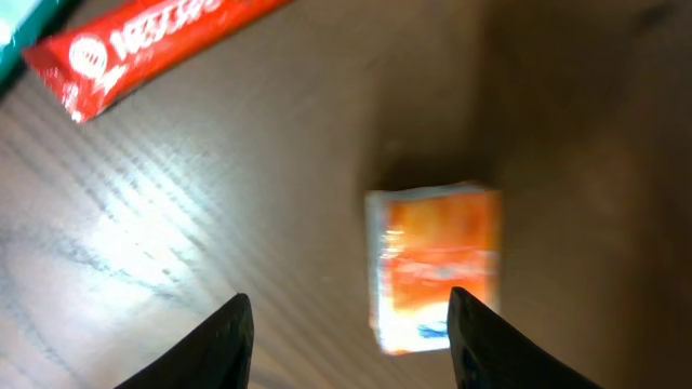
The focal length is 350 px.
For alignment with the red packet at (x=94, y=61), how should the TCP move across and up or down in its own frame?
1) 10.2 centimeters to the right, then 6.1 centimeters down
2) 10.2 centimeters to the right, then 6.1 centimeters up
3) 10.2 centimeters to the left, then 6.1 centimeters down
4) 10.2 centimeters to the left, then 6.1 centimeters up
4

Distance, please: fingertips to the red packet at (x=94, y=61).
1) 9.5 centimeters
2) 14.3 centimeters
2

